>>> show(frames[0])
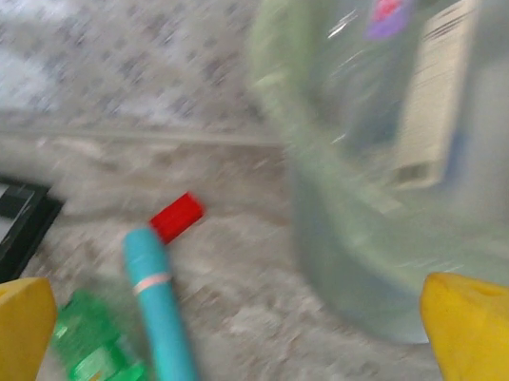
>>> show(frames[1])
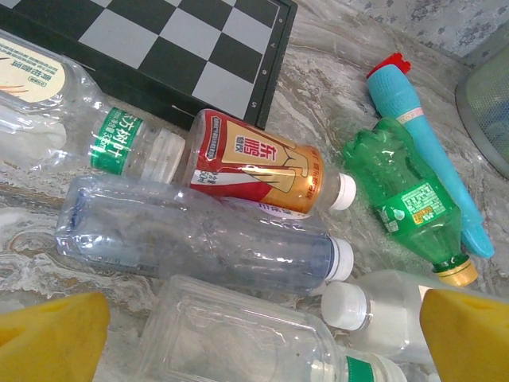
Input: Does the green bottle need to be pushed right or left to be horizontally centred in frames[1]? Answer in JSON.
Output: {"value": "left"}
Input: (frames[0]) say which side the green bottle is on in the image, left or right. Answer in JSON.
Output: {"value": "left"}
